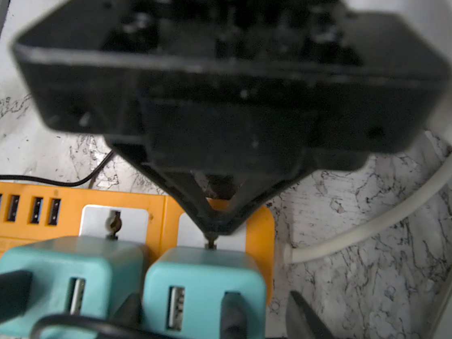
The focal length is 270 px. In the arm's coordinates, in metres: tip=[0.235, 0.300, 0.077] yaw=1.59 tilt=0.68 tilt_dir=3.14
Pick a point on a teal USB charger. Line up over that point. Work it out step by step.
Teal USB charger: at (204, 268)
Where the gripper would land: (219, 311)
Offset right in the picture ≈ -0.005 m
Offset up in the picture ≈ 0.014 m
Picture right, in the arm's axes = (cos(yaw), sin(yaw)) = (cos(1.59), sin(1.59)) = (-0.019, 1.000)
Picture up, in the arm's axes = (-sin(yaw), cos(yaw)) = (-1.000, -0.019)
Move = offset right × picture right + offset up × picture up = -0.005 × (-0.019, 1.000) + 0.014 × (-1.000, -0.019) = (-0.014, -0.005) m
Target = tip + move = (0.235, 0.300) + (-0.014, -0.005) = (0.221, 0.295) m
Length of the move = √((-0.014)² + (-0.005)²) = 0.015 m
Lined up already (within 0.02 m)? 0.015 < 0.02, so yes
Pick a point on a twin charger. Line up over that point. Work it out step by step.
Twin charger: at (73, 260)
Where the gripper would land: (219, 311)
Offset right in the picture ≈ -0.049 m
Offset up in the picture ≈ 0.016 m
Picture right, in the arm's axes = (cos(yaw), sin(yaw)) = (cos(1.59), sin(1.59)) = (-0.019, 1.000)
Picture up, in the arm's axes = (-sin(yaw), cos(yaw)) = (-1.000, -0.019)
Move = offset right × picture right + offset up × picture up = -0.049 × (-0.019, 1.000) + 0.016 × (-1.000, -0.019) = (-0.015, -0.049) m
Target = tip + move = (0.235, 0.300) + (-0.015, -0.049) = (0.220, 0.251) m
Length of the move = √((-0.015)² + (-0.049)²) = 0.051 m
Lined up already (within 0.02 m)? 0.051 ≥ 0.02, so no
